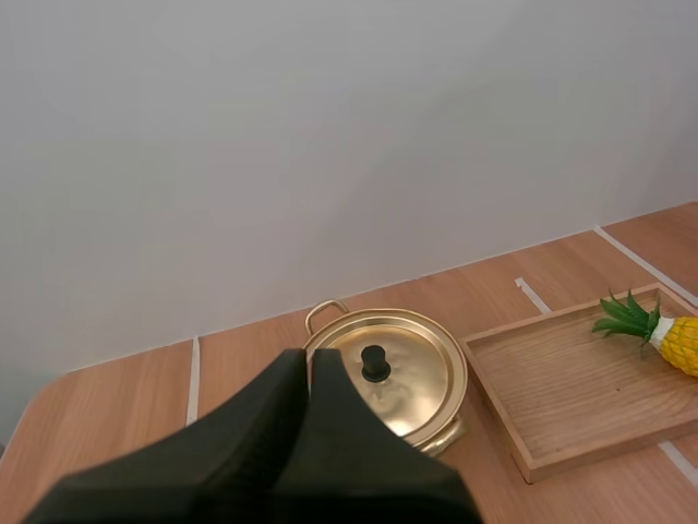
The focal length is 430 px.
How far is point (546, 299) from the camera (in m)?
0.546
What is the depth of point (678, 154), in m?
0.604
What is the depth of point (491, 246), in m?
0.619
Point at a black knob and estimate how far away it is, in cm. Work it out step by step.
Position in the image: (374, 361)
Opposite edges: (376, 345), (376, 382)
Size in pixels = 382 - 345 = 37 px
True size: about 3.4 cm
Depth = focal length * true size / size in pixels = 430 * 3.4 / 37 = 39.5 cm
